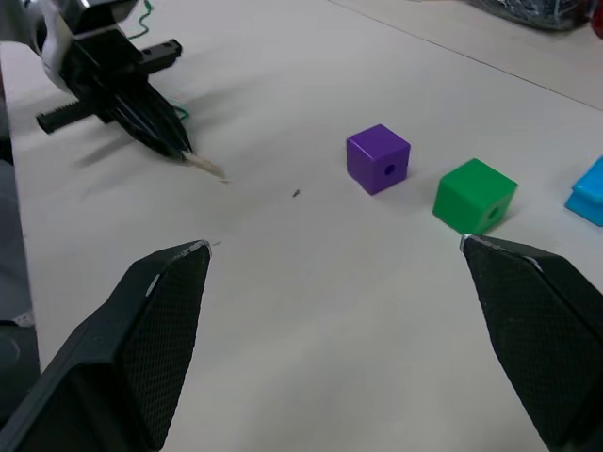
**Question:** To put the lime green block at x=474, y=195 where the purple block at x=378, y=153 is, should it go right or left in the photo?
A) right B) left
**Answer:** B)

**Question:** To reach the blue block at x=585, y=201, does the lime green block at x=474, y=195 need to go left or right, judging by the image?
A) left B) right
**Answer:** B)

**Question:** Quick check: is the purple block at x=378, y=153 less than 0.1 m wide?
A) No B) Yes
**Answer:** B)

**Question:** Is the lime green block at x=474, y=195 too wide for the fingers, given they open to 0.07 m?
A) Yes B) No
**Answer:** B)

